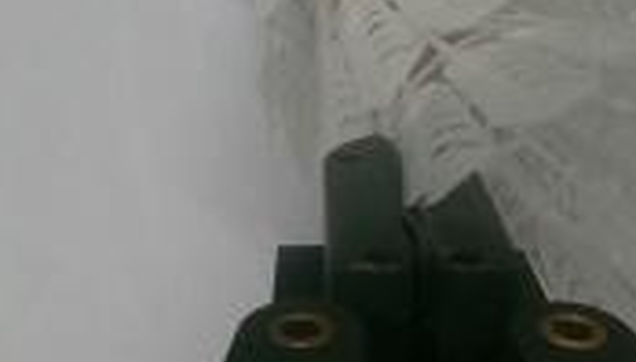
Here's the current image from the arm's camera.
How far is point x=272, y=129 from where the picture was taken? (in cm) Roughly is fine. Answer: 17 cm
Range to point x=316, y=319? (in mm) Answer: 75 mm
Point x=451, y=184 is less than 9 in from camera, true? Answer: Yes
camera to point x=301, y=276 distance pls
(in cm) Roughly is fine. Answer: 9 cm
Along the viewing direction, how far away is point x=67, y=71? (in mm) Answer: 188 mm
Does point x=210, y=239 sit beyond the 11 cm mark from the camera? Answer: Yes
